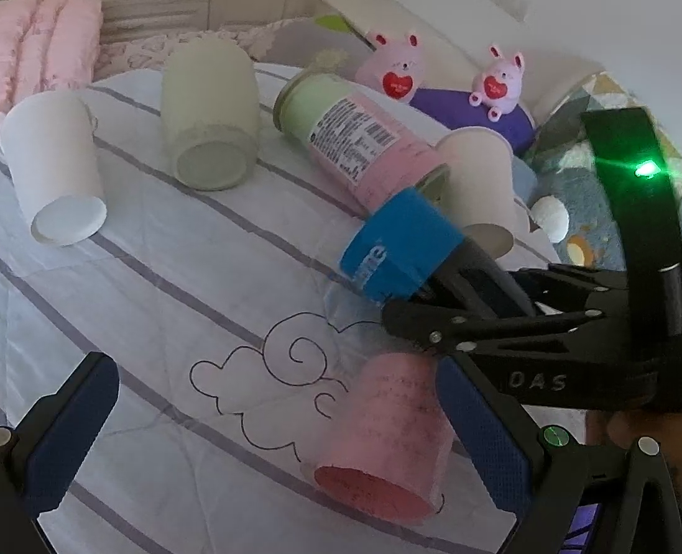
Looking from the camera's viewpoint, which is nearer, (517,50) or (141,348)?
(141,348)

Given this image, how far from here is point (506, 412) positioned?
0.273 ft

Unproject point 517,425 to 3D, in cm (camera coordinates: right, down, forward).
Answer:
(4.2, 3.5, 7.8)

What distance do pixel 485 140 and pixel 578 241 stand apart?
53.8cm

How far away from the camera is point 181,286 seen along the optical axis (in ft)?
0.70

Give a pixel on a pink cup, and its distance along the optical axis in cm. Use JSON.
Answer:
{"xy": [382, 445], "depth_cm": 14.3}

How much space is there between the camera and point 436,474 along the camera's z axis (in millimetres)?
147

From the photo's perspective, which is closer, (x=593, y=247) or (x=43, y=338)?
(x=43, y=338)

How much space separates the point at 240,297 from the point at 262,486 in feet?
0.36

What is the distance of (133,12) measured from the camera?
127.6cm

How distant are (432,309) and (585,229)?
0.67m

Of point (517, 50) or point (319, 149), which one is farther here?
point (517, 50)

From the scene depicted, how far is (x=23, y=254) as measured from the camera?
0.18 metres

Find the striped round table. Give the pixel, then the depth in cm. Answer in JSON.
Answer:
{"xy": [159, 270], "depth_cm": 21.3}

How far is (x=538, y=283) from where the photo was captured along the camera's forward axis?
0.677 feet

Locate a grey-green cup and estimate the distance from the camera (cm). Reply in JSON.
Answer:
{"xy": [209, 120], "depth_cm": 21.5}

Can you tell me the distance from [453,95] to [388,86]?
241mm

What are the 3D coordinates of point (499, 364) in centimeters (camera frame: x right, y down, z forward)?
(5.9, 3.2, 13.0)

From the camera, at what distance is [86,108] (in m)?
0.20

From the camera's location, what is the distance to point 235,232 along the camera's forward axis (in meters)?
0.24
